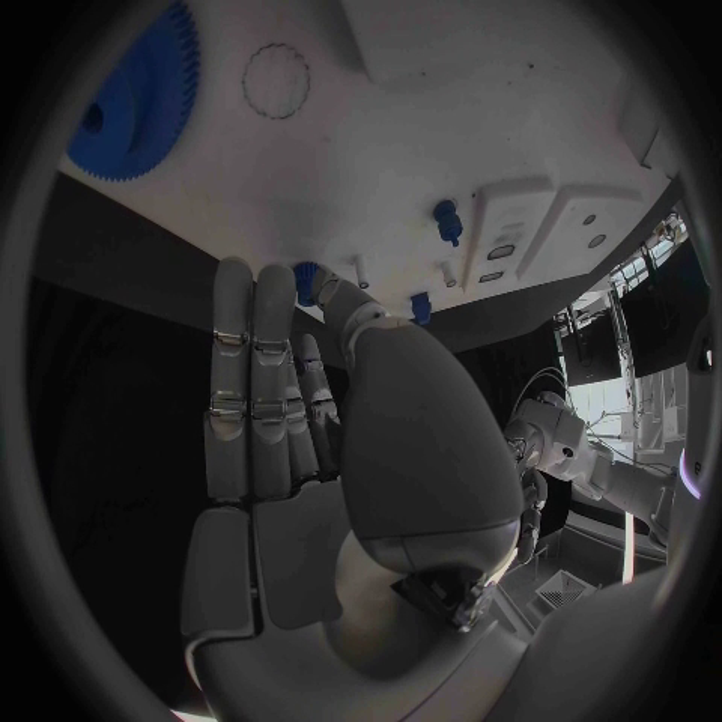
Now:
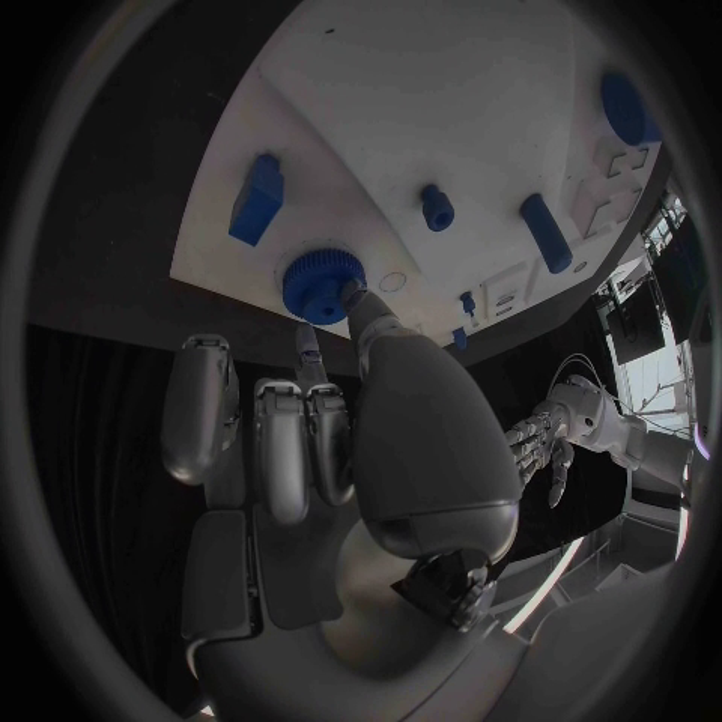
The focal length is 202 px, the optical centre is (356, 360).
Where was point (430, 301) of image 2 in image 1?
[377, 198]
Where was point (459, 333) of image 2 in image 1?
[420, 300]
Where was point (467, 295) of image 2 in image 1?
[447, 208]
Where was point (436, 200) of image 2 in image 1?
moved
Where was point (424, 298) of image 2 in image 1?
[364, 181]
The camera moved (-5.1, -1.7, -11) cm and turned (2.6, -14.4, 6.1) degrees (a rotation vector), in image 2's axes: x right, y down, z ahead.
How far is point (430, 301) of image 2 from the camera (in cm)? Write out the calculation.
Match in image 1: (377, 198)
Lens distortion: too large to triangulate
Depth ≈ 20.1 cm
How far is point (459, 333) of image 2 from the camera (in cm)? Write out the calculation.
Match in image 1: (420, 300)
Lens distortion: too large to triangulate
Depth ≈ 28.7 cm
